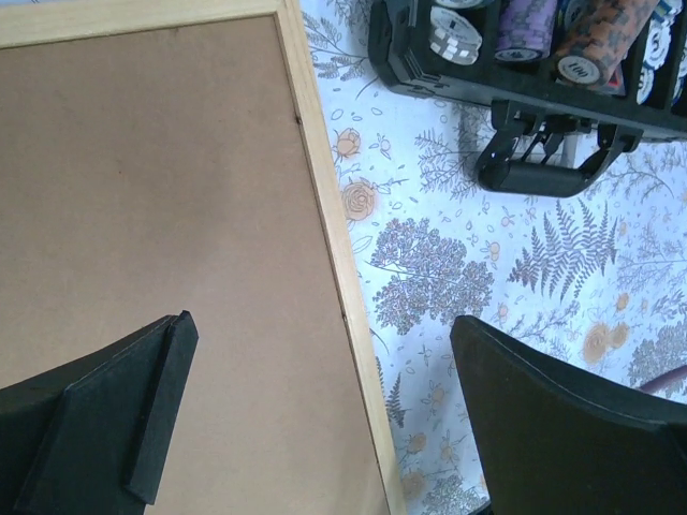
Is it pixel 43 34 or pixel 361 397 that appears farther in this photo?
pixel 361 397

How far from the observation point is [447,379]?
39.1cm

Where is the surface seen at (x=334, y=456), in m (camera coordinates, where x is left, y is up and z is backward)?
(0.007, -0.146, -0.336)

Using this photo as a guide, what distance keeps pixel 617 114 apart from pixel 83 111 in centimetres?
36.6

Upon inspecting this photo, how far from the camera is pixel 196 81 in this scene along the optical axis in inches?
9.97

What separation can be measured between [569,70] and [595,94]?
43 millimetres

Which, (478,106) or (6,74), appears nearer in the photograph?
(6,74)

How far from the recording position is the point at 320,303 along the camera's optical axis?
313 millimetres

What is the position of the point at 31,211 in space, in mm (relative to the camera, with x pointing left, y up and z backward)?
(157, 23, -226)

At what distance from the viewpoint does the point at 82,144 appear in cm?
23.2

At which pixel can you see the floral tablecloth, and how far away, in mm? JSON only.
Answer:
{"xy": [535, 267], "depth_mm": 423}

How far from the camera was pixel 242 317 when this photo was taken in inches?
11.40

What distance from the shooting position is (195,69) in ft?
0.827

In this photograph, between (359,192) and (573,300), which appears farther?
(573,300)

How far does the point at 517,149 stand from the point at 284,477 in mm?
306

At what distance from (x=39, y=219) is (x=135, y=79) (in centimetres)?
8.8

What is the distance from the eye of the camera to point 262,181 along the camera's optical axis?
281mm

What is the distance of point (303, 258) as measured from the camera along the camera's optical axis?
0.995ft

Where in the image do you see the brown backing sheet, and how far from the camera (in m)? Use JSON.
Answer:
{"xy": [84, 215], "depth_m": 0.237}
